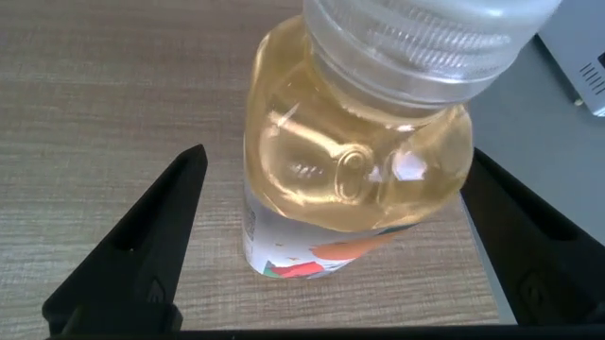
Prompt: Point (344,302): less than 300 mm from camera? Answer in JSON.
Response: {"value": true}

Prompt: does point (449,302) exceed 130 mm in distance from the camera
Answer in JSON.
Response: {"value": true}

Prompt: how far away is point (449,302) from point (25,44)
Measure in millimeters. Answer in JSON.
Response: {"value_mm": 350}

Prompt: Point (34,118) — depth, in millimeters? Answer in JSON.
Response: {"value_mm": 202}

